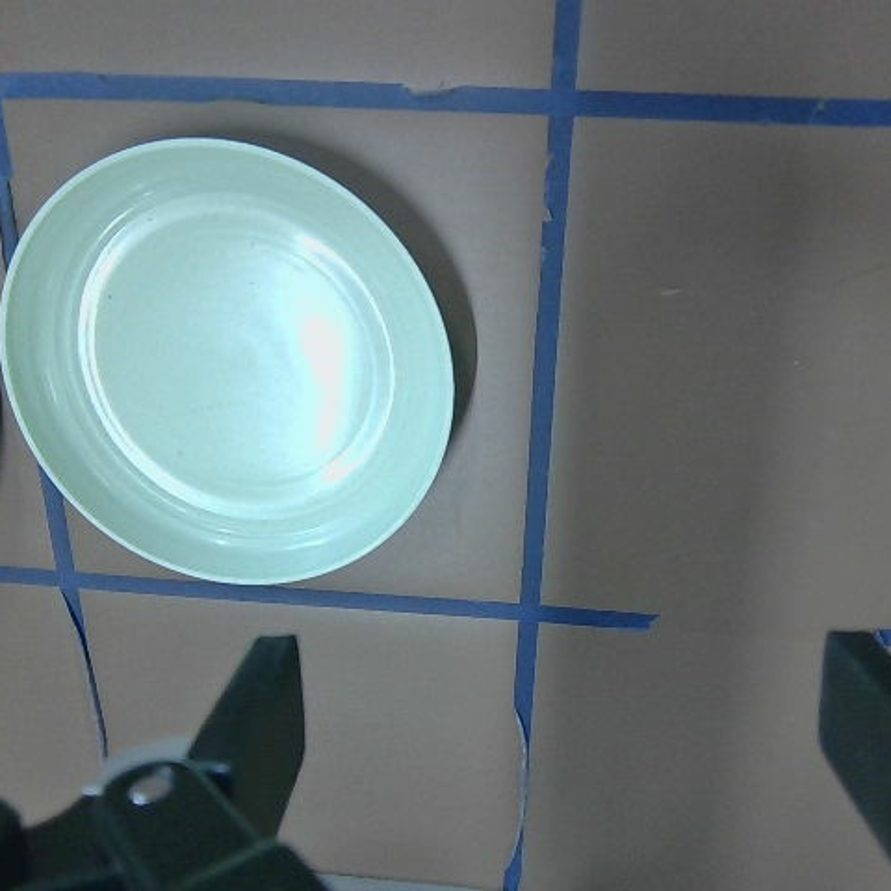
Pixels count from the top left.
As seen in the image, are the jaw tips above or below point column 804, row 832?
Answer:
The jaw tips appear above point column 804, row 832 in the image.
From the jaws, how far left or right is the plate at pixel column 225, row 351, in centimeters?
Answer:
Roughly 13.8 centimeters to the left.
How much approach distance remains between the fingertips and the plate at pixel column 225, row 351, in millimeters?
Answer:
Around 238 millimeters forward.
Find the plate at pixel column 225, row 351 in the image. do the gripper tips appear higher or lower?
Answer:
The gripper tips are lower in the image.
